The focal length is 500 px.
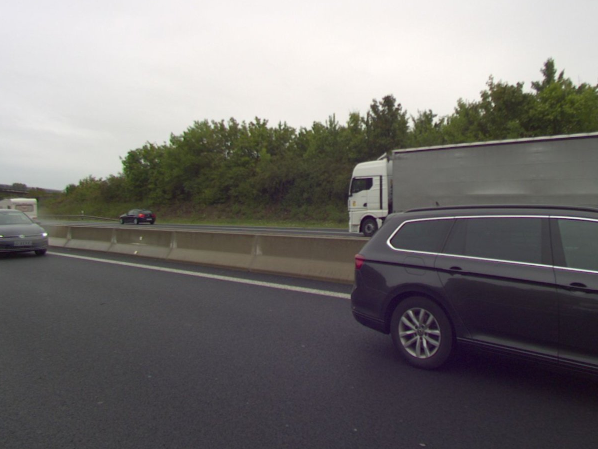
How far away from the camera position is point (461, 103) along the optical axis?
3727cm

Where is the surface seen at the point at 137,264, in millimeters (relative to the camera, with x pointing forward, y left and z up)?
(13611, 4249, -1000)

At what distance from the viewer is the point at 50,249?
1917 cm

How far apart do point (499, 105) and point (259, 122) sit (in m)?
25.7

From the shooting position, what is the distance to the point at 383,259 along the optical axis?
4.77 metres

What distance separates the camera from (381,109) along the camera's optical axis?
42153 mm

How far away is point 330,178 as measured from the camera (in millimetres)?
42744

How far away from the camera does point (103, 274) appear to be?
11.8 m

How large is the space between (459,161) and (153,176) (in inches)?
1935

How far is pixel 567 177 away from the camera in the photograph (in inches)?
690

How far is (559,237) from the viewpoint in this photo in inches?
147

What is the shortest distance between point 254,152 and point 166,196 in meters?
14.9

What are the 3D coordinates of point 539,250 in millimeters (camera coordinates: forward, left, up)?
(4979, -2469, -259)

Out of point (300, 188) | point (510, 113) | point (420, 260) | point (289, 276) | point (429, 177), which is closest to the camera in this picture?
point (420, 260)

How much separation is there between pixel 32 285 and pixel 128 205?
196ft

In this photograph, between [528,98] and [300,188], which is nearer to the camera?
[528,98]

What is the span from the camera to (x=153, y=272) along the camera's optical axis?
11.8 metres

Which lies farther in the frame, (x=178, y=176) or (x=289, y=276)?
(x=178, y=176)

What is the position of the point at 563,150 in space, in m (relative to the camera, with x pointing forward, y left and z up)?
(17.56, -9.70, 2.62)

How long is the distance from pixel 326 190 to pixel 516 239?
36.7 metres

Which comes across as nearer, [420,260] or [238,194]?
[420,260]

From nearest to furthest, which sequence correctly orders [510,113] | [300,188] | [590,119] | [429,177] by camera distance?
[429,177], [590,119], [510,113], [300,188]

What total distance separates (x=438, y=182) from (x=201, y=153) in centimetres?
4224
